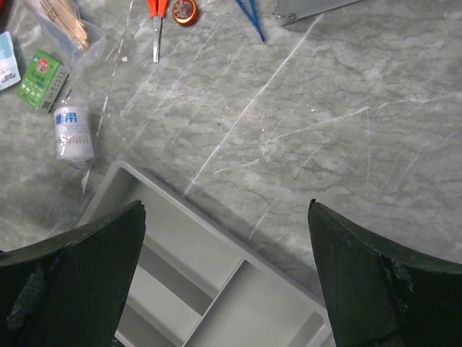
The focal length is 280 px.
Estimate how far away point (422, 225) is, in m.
0.237
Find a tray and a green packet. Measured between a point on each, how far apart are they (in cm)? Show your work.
Tray: at (204, 292), depth ≈ 27.9 cm
Green packet: at (45, 75), depth ≈ 30.1 cm
Gap across the image ≈ 28.1 cm
Depth gap = 30.1 − 27.9 = 2.2 cm
Distance = √(gap across the image² + depth gap²) = √(28.1² + 2.2²) = 28.2 cm
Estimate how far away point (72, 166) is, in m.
0.314
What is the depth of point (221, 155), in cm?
27.6
